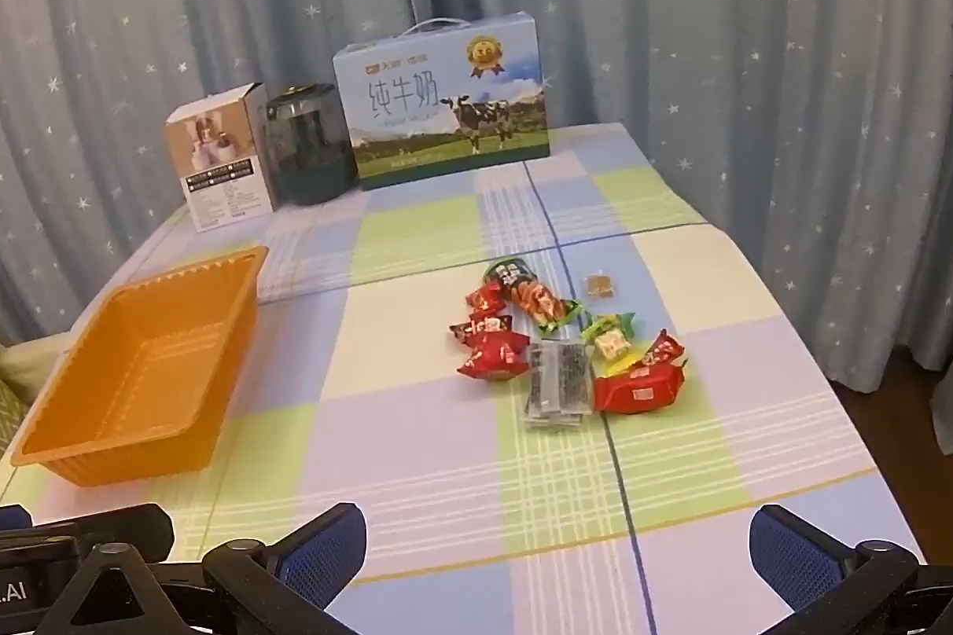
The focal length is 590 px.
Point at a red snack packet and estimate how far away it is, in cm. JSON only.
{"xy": [640, 390], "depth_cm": 39.8}
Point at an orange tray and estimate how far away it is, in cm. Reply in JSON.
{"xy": [137, 397], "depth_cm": 48.1}
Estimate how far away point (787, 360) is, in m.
0.439
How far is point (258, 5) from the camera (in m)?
0.765
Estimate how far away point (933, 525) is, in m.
1.132
